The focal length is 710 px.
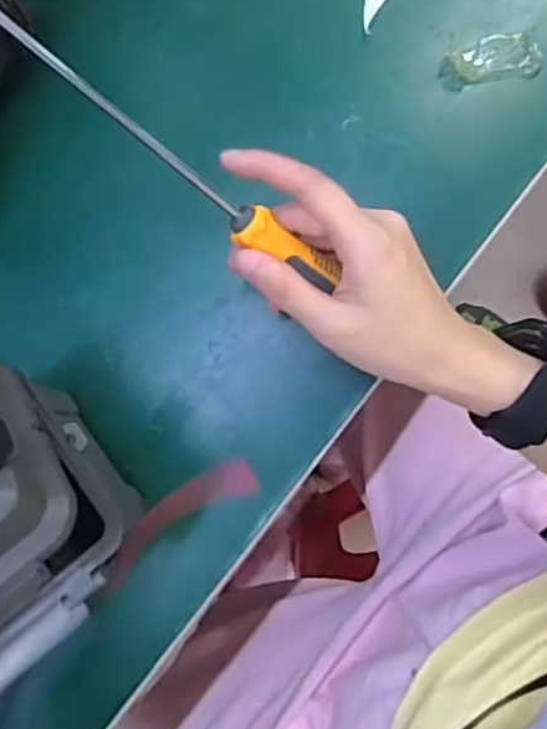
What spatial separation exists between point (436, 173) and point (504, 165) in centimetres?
3.9

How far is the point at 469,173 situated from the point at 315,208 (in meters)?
0.123

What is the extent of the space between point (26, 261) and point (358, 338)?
207 millimetres

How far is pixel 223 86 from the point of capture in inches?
16.15

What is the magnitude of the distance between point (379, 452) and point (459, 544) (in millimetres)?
116

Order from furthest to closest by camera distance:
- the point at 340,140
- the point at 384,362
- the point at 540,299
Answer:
the point at 540,299 → the point at 340,140 → the point at 384,362

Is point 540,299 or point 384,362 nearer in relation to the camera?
point 384,362

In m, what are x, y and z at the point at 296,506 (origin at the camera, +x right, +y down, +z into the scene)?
(0.033, 0.184, 1.015)

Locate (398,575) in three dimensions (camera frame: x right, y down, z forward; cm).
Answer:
(8.9, 14.4, 53.4)

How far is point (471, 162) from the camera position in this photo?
0.394 m

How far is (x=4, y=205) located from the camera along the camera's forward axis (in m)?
0.412

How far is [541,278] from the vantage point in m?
1.040

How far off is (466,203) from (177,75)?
189 mm

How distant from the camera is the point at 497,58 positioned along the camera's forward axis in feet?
1.267

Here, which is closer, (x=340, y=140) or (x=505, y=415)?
(x=505, y=415)

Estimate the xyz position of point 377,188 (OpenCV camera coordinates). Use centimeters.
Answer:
(6.0, -10.4, 40.0)

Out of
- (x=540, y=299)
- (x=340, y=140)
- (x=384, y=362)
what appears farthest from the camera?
(x=540, y=299)

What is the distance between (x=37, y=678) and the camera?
425mm

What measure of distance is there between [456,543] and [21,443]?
12.87 inches

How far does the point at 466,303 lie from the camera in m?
1.072

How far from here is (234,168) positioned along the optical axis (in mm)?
328

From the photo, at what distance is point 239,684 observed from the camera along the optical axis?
23.49 inches
